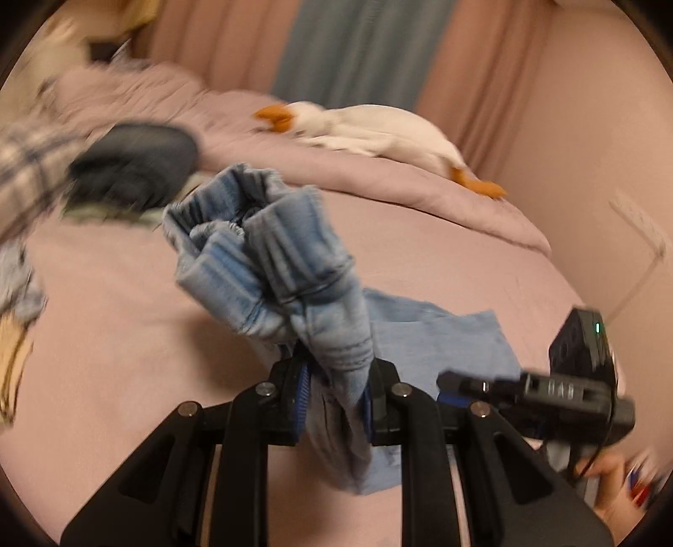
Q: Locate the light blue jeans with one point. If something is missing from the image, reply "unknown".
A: column 274, row 269
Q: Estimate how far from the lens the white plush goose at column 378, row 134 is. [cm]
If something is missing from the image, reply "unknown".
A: 65.7 centimetres
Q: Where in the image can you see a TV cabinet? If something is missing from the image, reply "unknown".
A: unknown
